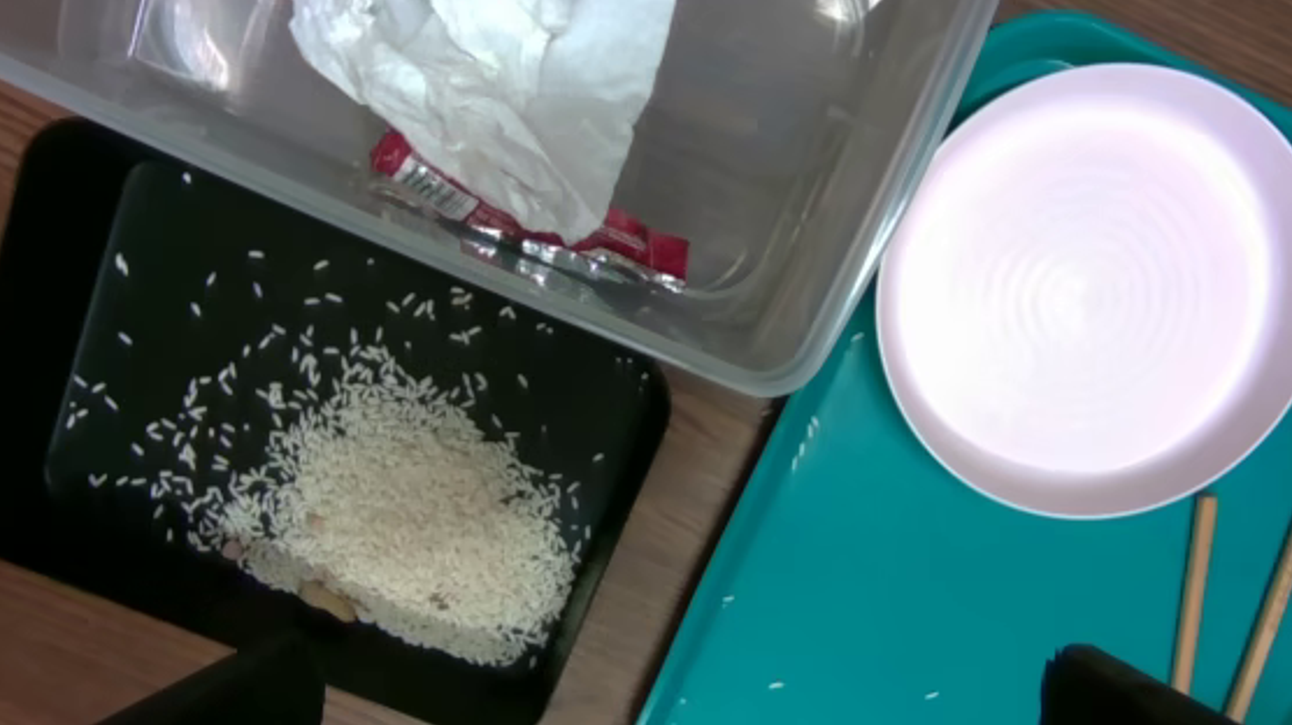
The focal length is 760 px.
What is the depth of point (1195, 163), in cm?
31.4
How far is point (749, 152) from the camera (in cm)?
32.1
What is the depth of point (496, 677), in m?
0.362
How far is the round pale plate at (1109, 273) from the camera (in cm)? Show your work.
Real size ≈ 18.7 cm
Edges: (1003, 499), (1211, 84)
Size in pixels = √((1211 - 1003)² + (499 - 84)²) = 464 px
Depth = focal length × real size / size in pixels = 760 × 18.7 / 464 = 30.6 cm
